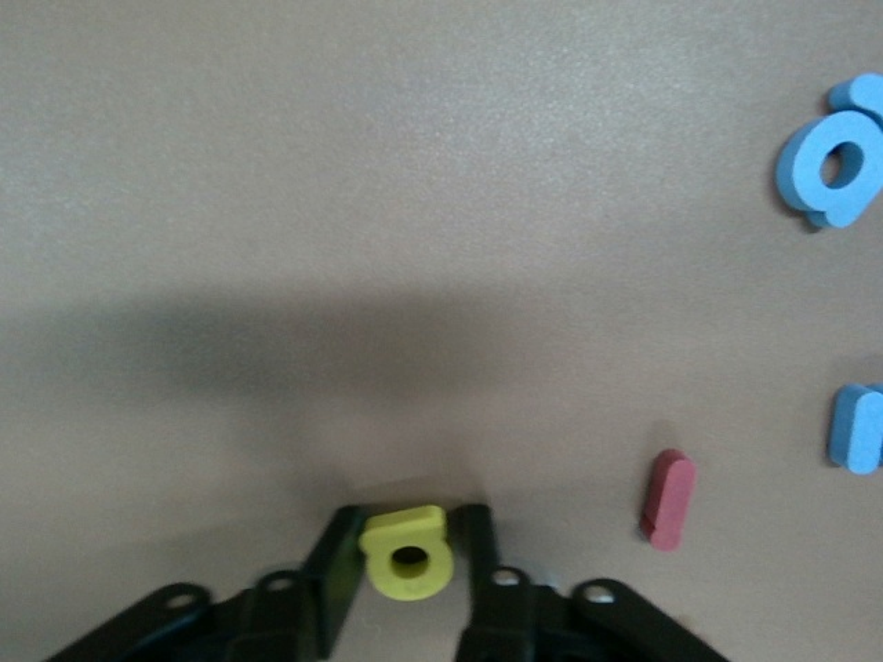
How far into the scene is the red stick, counting from the camera?
Options: 0.15 meters | 0.11 meters
Answer:
0.15 meters
